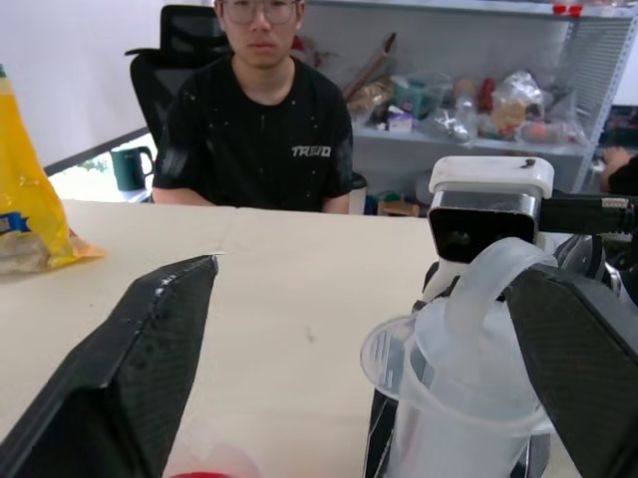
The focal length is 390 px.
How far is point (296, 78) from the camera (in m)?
0.886
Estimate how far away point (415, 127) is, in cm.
154.6
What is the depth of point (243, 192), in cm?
93.3
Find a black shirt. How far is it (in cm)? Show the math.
Position in the image: (253, 134)
Opposite edges: (165, 127), (351, 138)
Size in pixels = √((351 - 165)² + (138 - 127)²) = 186 px
Physical size ≈ 43.1 cm
Depth = focal length · physical size / size in pixels = 390 · 43.1 / 186 = 90.4 cm
